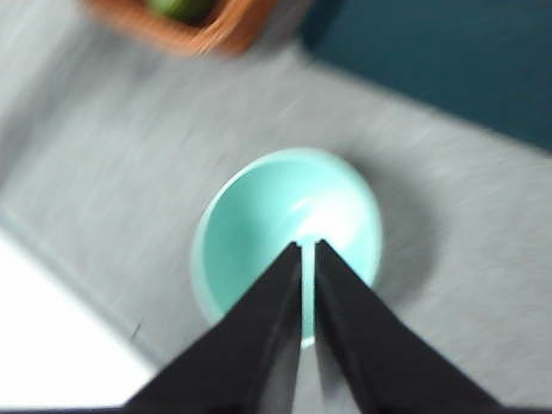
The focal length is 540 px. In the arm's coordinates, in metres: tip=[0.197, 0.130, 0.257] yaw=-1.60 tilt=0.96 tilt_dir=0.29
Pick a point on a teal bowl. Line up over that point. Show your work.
Teal bowl: at (285, 232)
Where the gripper would land: (472, 371)
Gap right in the image ≈ -0.115 m
Gap up in the image ≈ 0.092 m
Image right, in the arm's axes = (cos(yaw), sin(yaw)) = (cos(-1.60), sin(-1.60)) = (-0.029, -1.000)
Image up, in the arm's axes = (-sin(yaw), cos(yaw)) = (1.000, -0.029)
Move = gap right * image right + gap up * image up = -0.115 * (-0.029, -1.000) + 0.092 * (1.000, -0.029) = (0.095, 0.112) m
Goal = tip + move = (0.197, 0.130) + (0.095, 0.112) = (0.292, 0.242) m
Distance to move = sqrt(0.095^2 + 0.112^2) = 0.147 m
Already lined up (within 0.02 m)? 0.147 >= 0.02, so no
